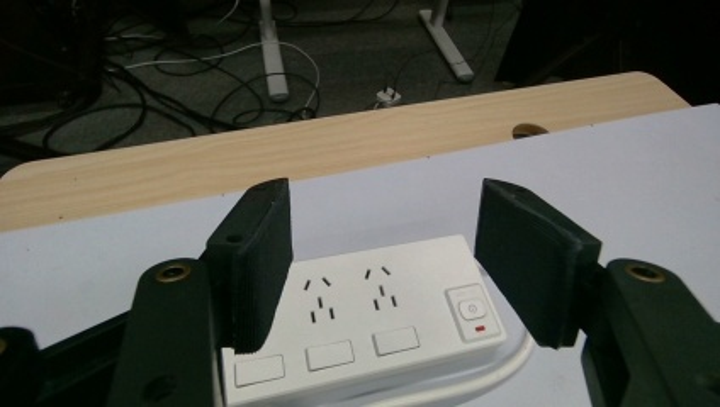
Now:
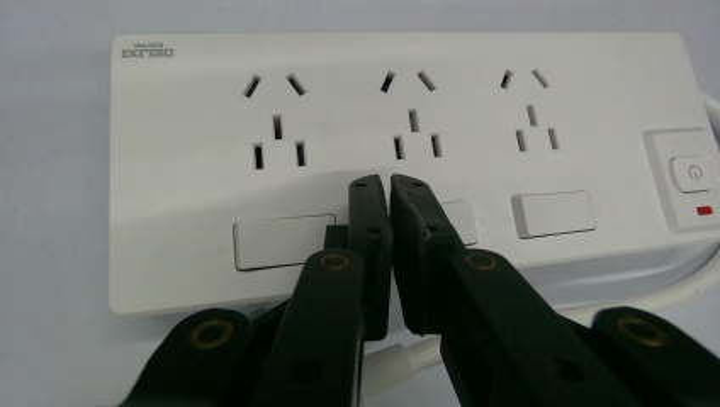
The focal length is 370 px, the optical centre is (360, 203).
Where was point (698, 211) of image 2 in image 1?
[476, 329]
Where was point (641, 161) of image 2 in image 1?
[443, 306]
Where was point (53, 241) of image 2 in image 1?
hidden
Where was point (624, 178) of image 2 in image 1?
[434, 317]
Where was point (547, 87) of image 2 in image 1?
[389, 274]
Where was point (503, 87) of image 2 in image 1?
[366, 278]
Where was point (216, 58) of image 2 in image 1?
hidden
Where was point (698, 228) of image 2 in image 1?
[478, 338]
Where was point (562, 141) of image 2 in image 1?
[399, 301]
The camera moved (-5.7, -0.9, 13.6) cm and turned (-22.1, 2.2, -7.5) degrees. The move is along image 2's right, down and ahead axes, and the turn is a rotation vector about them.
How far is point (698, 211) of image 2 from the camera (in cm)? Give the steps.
In image 1: (476, 329)
Lens distortion: small
Without the rotation = (476, 329) rotated by (22.1, -2.2, 7.5) degrees = (447, 194)
Shift in x = 447 - 698 = -251 px
Pixels from centre = 447 - 360 = 87 px
Depth = (focal length × move right - pixels from centre × move ahead) / shift = (370 × (-5.7) - 87 × 13.6) / (-251) = (-2109 - 1183.2) / (-251) = -3292.2 / (-251) = 13.1 cm
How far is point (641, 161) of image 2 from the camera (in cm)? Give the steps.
In image 1: (443, 306)
Lens distortion: small
Without the rotation = (443, 306) rotated by (22.1, -2.2, 7.5) degrees = (421, 169)
Shift in x = 421 - 641 = -220 px
Pixels from centre = 421 - 360 = 61 px
Depth = (focal length × move right - pixels from centre × move ahead) / shift = (370 × (-5.7) - 61 × 13.6) / (-220) = (-2109 - 829.6) / (-220) = -2938.6 / (-220) = 13.4 cm
